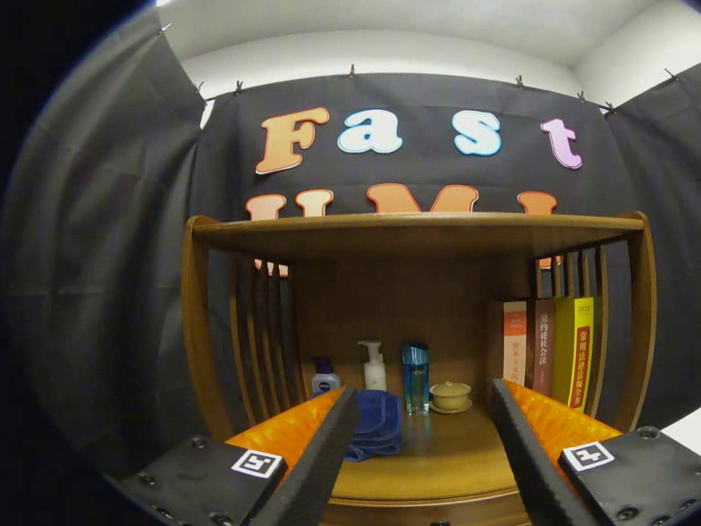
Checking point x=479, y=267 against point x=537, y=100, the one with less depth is point x=479, y=267.
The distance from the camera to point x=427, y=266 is 0.621 m.
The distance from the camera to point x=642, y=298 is 0.224 m.
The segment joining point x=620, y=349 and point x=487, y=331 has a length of 0.720 m.
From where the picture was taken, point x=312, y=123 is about 0.962 m away.
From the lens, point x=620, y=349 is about 0.676 m away.
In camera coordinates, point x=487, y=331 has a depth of 0.539 m.
